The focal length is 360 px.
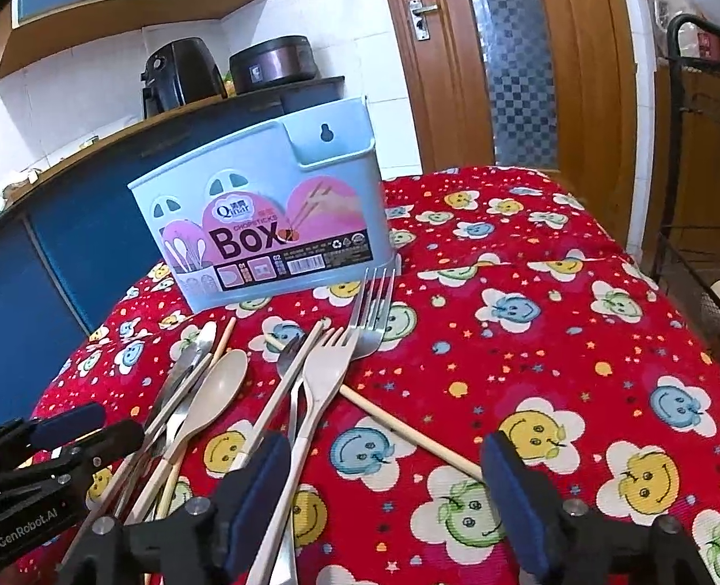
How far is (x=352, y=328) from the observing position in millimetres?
208

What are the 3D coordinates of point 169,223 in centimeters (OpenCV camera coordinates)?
(-14.7, -5.8, 24.3)

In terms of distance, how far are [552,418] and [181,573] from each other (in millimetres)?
144

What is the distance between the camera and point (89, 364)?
270mm

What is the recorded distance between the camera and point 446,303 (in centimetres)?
20.9

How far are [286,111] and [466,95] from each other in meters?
0.64

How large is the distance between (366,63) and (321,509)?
4.906ft

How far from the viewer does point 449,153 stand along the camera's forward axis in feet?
4.24

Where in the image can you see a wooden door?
(503, 50)

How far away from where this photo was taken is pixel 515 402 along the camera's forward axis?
0.14 m

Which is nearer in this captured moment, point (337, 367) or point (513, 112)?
point (337, 367)

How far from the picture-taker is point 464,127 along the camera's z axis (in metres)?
1.21

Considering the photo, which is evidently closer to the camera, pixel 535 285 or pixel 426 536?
pixel 426 536

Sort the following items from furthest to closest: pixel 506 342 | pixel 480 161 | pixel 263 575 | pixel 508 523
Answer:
pixel 480 161
pixel 506 342
pixel 263 575
pixel 508 523

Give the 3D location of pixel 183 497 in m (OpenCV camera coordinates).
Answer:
(-0.092, 0.099, 0.140)

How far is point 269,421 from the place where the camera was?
0.531ft

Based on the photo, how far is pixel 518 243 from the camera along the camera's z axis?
26.5 cm

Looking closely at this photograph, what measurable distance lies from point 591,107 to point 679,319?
1.23 meters
